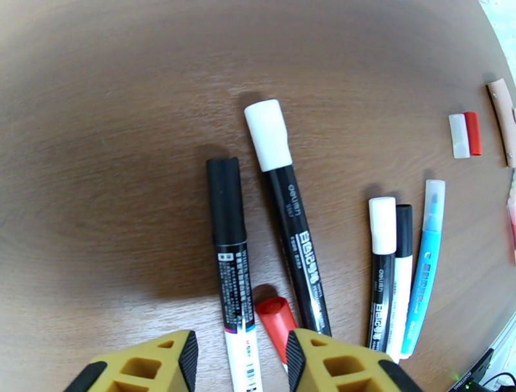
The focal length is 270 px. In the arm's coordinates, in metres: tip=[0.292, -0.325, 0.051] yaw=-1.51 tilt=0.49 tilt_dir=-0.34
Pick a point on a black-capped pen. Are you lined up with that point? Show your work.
Black-capped pen: pixel (228, 219)
Spot straight below the gripper: (236, 308)
Offset right in the picture ≈ -0.003 m
Offset up in the picture ≈ 0.041 m
Picture right, in the arm's axes = (cos(yaw), sin(yaw)) = (cos(-1.51), sin(-1.51)) = (0.061, -0.998)
Picture up, in the arm's axes = (-sin(yaw), cos(yaw)) = (0.998, 0.061)
Move = offset right × picture right + offset up × picture up = -0.003 × (0.061, -0.998) + 0.041 × (0.998, 0.061) = (0.041, 0.005) m
New position = tip + move = (0.292, -0.325) + (0.041, 0.005) = (0.333, -0.320) m
Length of the move = √(0.041² + 0.005²) = 0.041 m
Lined up (within 0.02 m)? 0.041 ≥ 0.02, so no
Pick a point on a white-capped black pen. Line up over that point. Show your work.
White-capped black pen: pixel (283, 193)
Spot straight below the gripper: (236, 308)
Offset right in the picture ≈ 0.021 m
Offset up in the picture ≈ 0.053 m
Picture right, in the arm's axes = (cos(yaw), sin(yaw)) = (cos(-1.51), sin(-1.51)) = (0.061, -0.998)
Picture up, in the arm's axes = (-sin(yaw), cos(yaw)) = (0.998, 0.061)
Move = offset right × picture right + offset up × picture up = 0.021 × (0.061, -0.998) + 0.053 × (0.998, 0.061) = (0.054, -0.018) m
New position = tip + move = (0.292, -0.325) + (0.054, -0.018) = (0.346, -0.343) m
Length of the move = √(0.054² + (-0.018)²) = 0.057 m
Lined up before moving (within 0.02 m)? 0.057 ≥ 0.02, so no
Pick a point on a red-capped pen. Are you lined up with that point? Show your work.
Red-capped pen: pixel (277, 319)
Spot straight below the gripper: (236, 308)
Offset right in the picture ≈ 0.020 m
Offset up in the picture ≈ -0.008 m
Picture right, in the arm's axes = (cos(yaw), sin(yaw)) = (cos(-1.51), sin(-1.51)) = (0.061, -0.998)
Picture up, in the arm's axes = (-sin(yaw), cos(yaw)) = (0.998, 0.061)
Move = offset right × picture right + offset up × picture up = 0.020 × (0.061, -0.998) + (-0.008) × (0.998, 0.061) = (-0.007, -0.020) m
New position = tip + move = (0.292, -0.325) + (-0.007, -0.020) = (0.285, -0.345) m
Length of the move = √((-0.007)² + (-0.020)²) = 0.021 m
Lined up (within 0.02 m)? 0.021 ≥ 0.02, so no
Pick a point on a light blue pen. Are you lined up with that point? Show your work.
Light blue pen: pixel (422, 258)
Spot straight below the gripper: (236, 308)
Offset right in the picture ≈ 0.131 m
Offset up in the picture ≈ 0.010 m
Picture right, in the arm's axes = (cos(yaw), sin(yaw)) = (cos(-1.51), sin(-1.51)) = (0.061, -0.998)
Picture up, in the arm's axes = (-sin(yaw), cos(yaw)) = (0.998, 0.061)
Move = offset right × picture right + offset up × picture up = 0.131 × (0.061, -0.998) + 0.010 × (0.998, 0.061) = (0.018, -0.130) m
New position = tip + move = (0.292, -0.325) + (0.018, -0.130) = (0.310, -0.455) m
Length of the move = √(0.018² + (-0.130)²) = 0.131 m
Lined up (within 0.02 m)? 0.131 ≥ 0.02, so no
